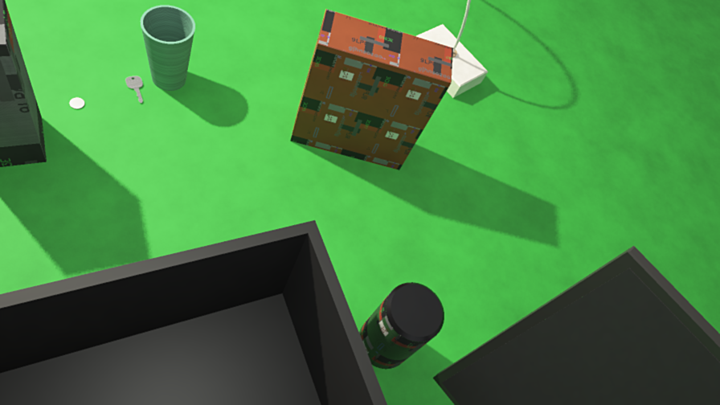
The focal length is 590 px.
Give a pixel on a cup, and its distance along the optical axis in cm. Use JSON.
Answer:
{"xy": [168, 54], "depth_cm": 75.0}

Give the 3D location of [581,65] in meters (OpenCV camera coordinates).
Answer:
(0.412, -0.255, 1.094)

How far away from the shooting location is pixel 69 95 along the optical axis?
0.778 m

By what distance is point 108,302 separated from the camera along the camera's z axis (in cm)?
54.3

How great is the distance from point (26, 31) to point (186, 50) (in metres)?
0.242

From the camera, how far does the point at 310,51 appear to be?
36.62 inches

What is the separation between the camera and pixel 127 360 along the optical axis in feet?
2.080

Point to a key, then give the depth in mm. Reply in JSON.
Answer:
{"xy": [135, 85], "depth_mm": 809}

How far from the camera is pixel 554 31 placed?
1.122m

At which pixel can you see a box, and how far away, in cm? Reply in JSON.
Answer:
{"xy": [370, 90], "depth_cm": 72.6}

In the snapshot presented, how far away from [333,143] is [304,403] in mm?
352

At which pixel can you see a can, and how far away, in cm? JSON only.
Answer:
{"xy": [402, 325], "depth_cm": 60.9}

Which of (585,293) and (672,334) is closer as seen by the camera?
(672,334)

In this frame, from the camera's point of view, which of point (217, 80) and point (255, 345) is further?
point (217, 80)

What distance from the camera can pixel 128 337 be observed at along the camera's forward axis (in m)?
0.646

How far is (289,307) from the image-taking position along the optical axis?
0.700 metres

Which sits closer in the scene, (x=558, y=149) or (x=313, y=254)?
(x=313, y=254)

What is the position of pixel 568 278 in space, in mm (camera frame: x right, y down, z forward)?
(301, 109, 846)

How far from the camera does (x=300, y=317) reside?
2.181ft

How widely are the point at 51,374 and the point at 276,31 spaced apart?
1.914ft

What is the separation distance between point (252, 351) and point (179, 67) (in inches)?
15.22
